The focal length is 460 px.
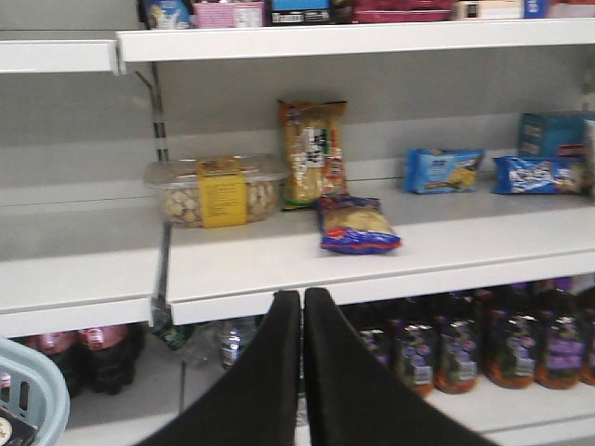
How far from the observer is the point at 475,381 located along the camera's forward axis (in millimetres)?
799

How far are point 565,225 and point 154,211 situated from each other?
2.342ft

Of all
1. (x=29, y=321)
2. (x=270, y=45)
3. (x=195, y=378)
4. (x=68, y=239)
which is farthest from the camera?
(x=195, y=378)

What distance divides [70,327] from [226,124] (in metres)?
0.448

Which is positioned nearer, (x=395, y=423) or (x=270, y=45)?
(x=395, y=423)

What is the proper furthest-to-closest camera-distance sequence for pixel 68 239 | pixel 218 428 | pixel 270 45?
pixel 68 239, pixel 270 45, pixel 218 428

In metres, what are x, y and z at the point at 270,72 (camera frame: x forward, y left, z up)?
(0.836, 0.046, 0.246)

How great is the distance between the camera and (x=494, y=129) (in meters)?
0.976

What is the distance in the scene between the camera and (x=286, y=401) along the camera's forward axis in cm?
6.9

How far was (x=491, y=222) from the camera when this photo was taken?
2.557 ft

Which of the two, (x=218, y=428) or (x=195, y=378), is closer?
(x=218, y=428)

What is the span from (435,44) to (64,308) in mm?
525

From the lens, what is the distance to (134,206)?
866 mm

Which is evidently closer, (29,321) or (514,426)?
(29,321)

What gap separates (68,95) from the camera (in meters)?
0.786

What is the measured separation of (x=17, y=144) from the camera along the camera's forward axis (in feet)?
2.609

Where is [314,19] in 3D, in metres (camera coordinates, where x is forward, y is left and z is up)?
(0.547, -0.023, 0.224)

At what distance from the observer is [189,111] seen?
2.729ft

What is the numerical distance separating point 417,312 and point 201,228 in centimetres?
38.8

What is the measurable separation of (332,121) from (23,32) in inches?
20.62

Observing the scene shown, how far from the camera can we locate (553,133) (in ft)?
2.988

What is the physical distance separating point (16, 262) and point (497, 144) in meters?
0.921

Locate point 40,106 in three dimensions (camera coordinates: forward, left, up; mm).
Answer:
(782, 430, 171)
